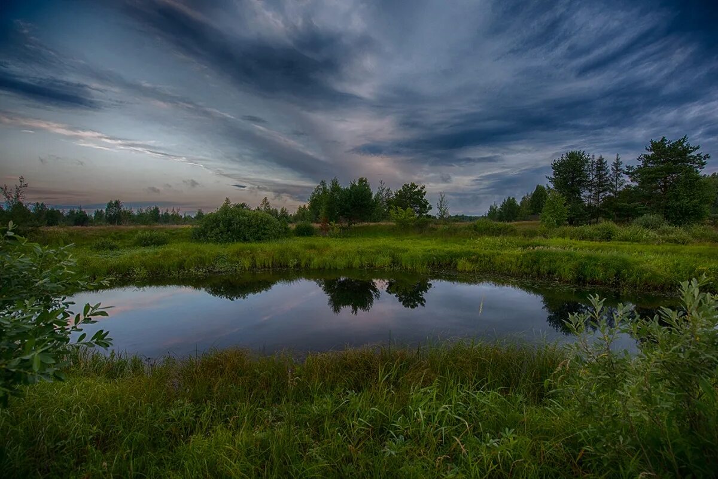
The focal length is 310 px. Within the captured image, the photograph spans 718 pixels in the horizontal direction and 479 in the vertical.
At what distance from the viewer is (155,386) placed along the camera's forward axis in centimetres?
486

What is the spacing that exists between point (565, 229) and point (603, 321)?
3472 cm

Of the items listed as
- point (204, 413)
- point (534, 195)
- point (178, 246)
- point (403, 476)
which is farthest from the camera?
point (534, 195)

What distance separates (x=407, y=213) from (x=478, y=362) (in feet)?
122

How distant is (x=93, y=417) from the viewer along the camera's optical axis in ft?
12.6

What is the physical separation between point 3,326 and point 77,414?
2.42 meters

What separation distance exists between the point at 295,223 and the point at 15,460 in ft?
153

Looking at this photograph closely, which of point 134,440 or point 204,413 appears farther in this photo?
point 204,413

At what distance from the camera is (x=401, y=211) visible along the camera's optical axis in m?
42.4

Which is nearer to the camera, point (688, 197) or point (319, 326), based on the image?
point (319, 326)

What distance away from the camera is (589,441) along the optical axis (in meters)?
2.68

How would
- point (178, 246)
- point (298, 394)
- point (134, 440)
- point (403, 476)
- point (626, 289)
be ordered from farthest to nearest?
point (178, 246), point (626, 289), point (298, 394), point (134, 440), point (403, 476)

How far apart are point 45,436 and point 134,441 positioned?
0.83m

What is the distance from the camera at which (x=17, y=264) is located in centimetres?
249

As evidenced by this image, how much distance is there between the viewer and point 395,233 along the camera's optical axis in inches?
1657

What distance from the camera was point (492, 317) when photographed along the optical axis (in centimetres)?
1026

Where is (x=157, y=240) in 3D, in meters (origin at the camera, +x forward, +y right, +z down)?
(27.77, -18.21, 0.11)

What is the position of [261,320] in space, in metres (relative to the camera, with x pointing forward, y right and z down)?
(10.25, -3.25, 2.70)

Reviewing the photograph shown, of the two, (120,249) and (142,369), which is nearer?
(142,369)

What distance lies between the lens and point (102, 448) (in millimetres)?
3348

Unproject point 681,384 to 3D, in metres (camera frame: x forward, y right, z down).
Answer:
(2.15, 2.26, 1.02)

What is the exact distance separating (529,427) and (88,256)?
891 inches

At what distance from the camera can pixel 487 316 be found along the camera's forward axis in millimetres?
10391
